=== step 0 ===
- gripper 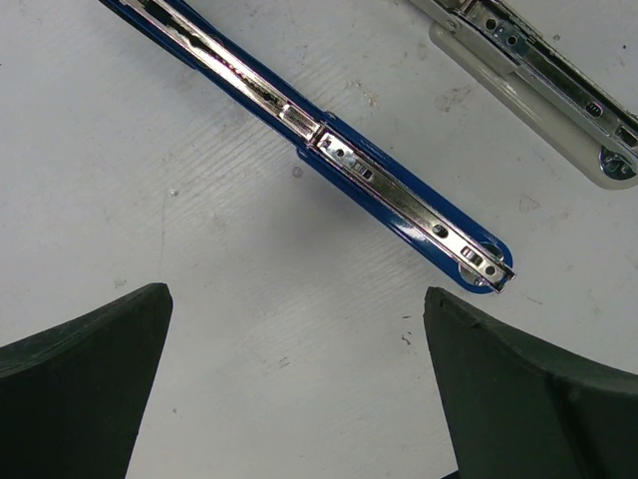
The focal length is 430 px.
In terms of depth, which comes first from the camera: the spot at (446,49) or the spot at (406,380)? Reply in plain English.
Pretty sure it's the spot at (446,49).
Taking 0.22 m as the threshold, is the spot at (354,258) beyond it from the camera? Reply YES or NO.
YES
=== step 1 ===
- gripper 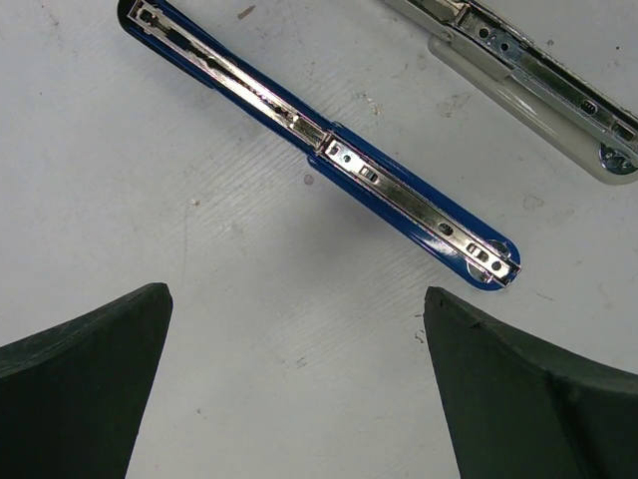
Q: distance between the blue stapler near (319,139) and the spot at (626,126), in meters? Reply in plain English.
About 0.171 m.
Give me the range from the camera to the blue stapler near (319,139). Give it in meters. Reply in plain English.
Roughly 0.254 m from the viewpoint.
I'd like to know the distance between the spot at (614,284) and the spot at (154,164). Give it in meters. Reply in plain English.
They're about 0.313 m apart.
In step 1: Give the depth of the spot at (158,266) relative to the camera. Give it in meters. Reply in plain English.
0.298 m from the camera.
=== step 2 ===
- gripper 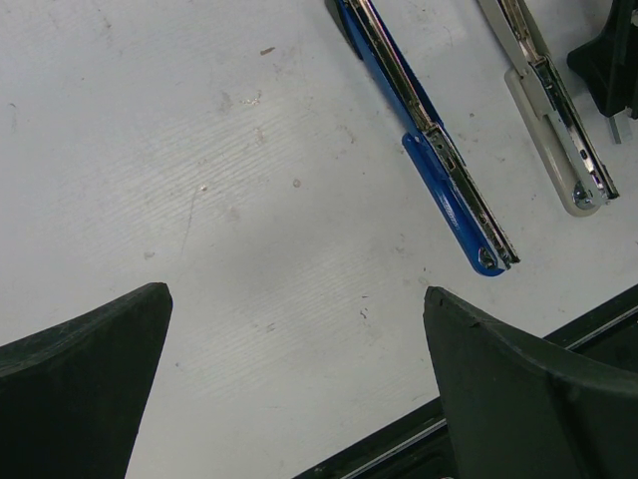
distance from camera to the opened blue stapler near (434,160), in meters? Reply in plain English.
It's roughly 0.360 m from the lens.
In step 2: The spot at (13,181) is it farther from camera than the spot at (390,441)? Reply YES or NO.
NO
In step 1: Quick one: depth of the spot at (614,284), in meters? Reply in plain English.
Estimated at 0.282 m.
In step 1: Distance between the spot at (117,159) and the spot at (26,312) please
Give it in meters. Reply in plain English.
approx 0.135 m
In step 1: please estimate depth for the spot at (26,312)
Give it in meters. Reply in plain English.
0.309 m or so.
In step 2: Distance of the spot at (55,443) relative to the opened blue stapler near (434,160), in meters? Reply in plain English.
Approximately 0.332 m.
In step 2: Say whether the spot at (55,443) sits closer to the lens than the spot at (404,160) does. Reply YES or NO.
YES
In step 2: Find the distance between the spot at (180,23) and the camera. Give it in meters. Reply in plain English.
Approximately 0.341 m.
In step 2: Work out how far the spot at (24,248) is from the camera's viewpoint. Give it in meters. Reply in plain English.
Roughly 0.341 m.
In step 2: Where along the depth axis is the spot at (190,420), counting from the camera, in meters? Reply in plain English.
It's roughly 0.376 m from the lens.
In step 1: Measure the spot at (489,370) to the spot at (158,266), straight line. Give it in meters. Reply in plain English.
The distance is about 0.252 m.
